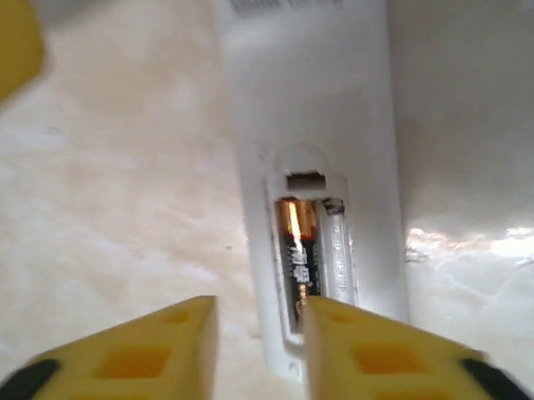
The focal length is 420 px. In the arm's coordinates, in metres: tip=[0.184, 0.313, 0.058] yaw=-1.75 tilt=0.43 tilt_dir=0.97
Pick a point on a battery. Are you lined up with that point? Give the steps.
Battery: at (297, 215)
Spot straight below the gripper: (306, 246)
Gap right in the picture ≈ -0.004 m
Gap up in the picture ≈ 0.009 m
Picture right, in the arm's axes = (cos(yaw), sin(yaw)) = (cos(-1.75), sin(-1.75)) = (-0.178, -0.984)
Picture up, in the arm's axes = (-sin(yaw), cos(yaw)) = (0.984, -0.178)
Move = gap right × picture right + gap up × picture up = -0.004 × (-0.178, -0.984) + 0.009 × (0.984, -0.178) = (0.010, 0.002) m
New position = tip + move = (0.184, 0.313) + (0.010, 0.002) = (0.194, 0.315) m
Distance to move = √(0.010² + 0.002²) = 0.010 m
Lined up (within 0.02 m)? 0.010 < 0.02, so yes
